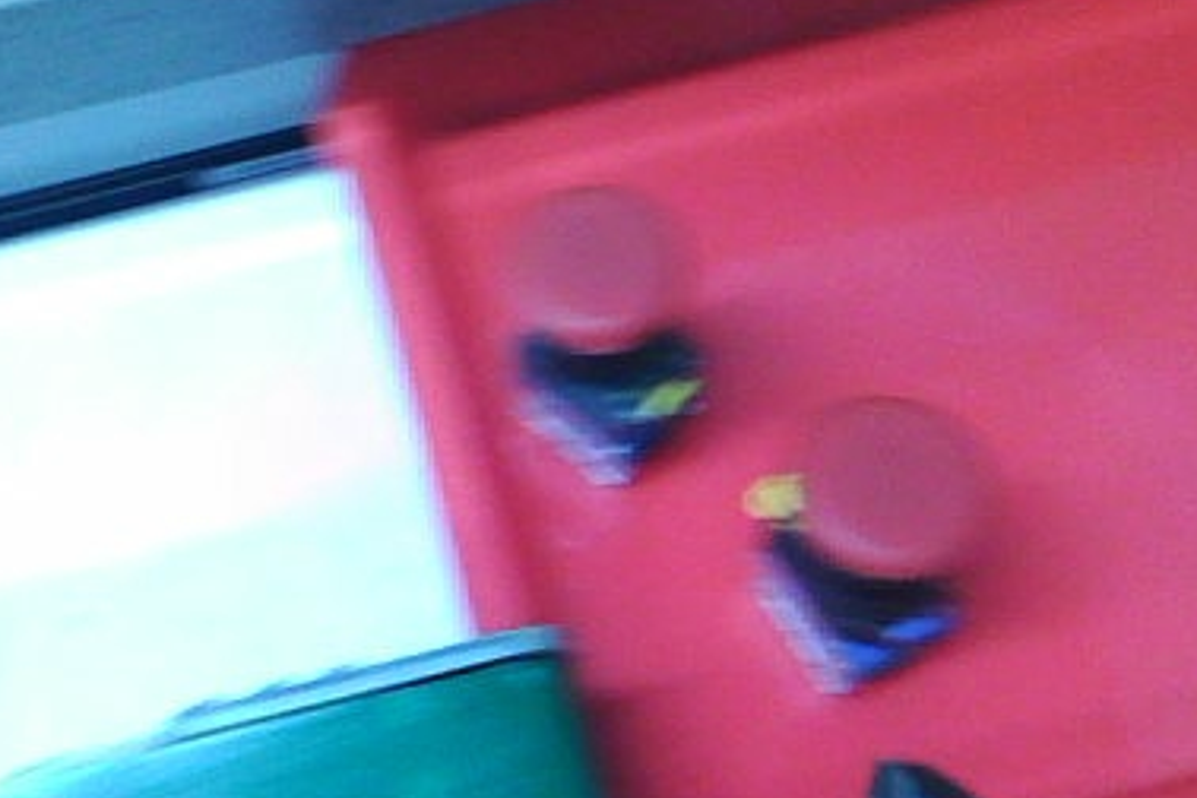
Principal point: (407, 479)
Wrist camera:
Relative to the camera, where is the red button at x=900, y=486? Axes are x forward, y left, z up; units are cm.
(30.0, -9.4, -0.1)
